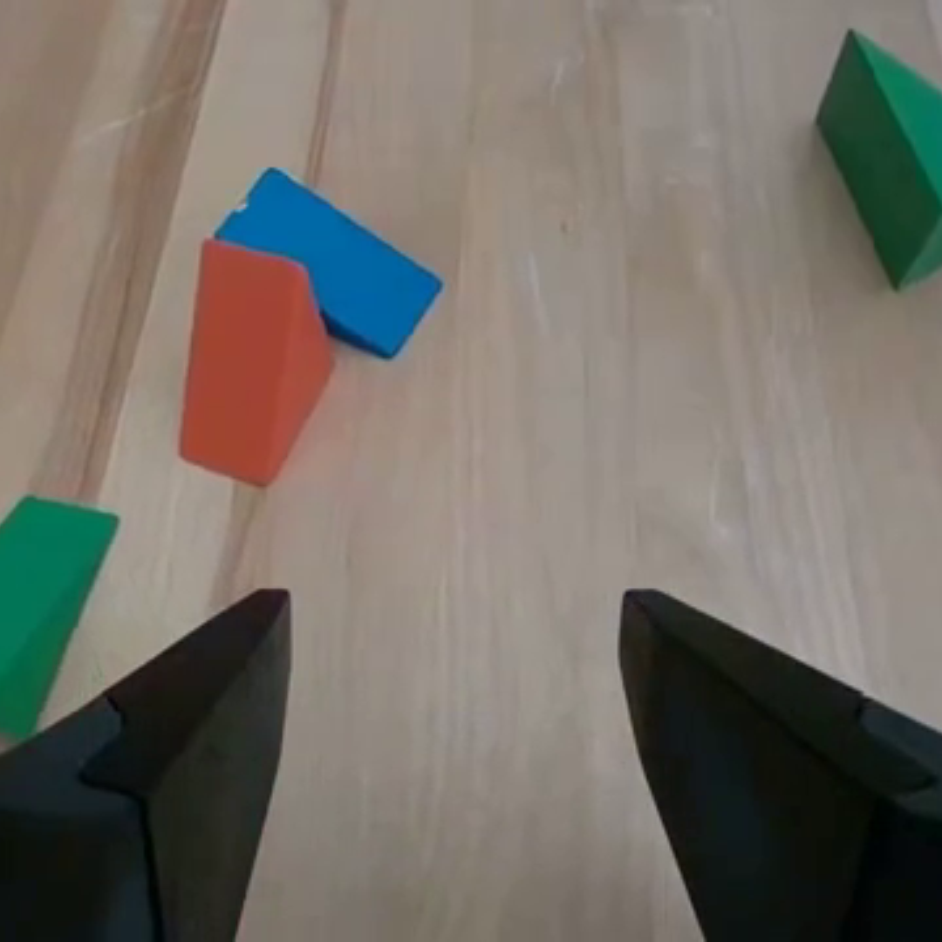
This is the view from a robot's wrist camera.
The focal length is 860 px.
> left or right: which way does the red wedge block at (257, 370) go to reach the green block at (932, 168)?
Right.
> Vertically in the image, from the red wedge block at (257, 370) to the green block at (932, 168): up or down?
Up.
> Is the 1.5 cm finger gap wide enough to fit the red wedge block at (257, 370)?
No.
